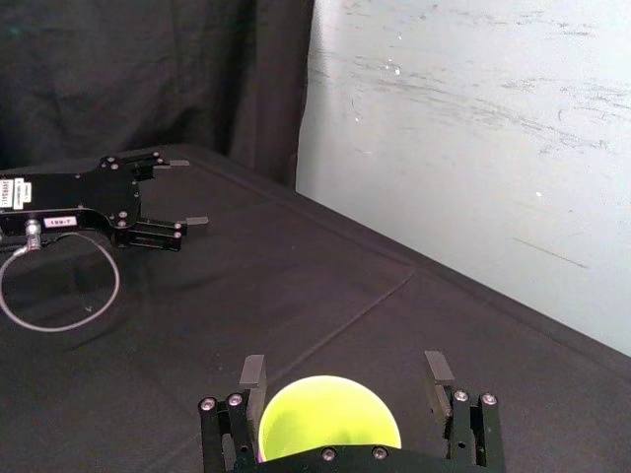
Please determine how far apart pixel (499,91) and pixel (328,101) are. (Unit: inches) 15.1in
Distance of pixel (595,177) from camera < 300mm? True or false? false
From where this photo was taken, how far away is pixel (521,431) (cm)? 30.2cm
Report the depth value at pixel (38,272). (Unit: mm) 410mm
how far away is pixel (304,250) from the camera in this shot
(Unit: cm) 49.9cm
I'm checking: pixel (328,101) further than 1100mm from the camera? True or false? false
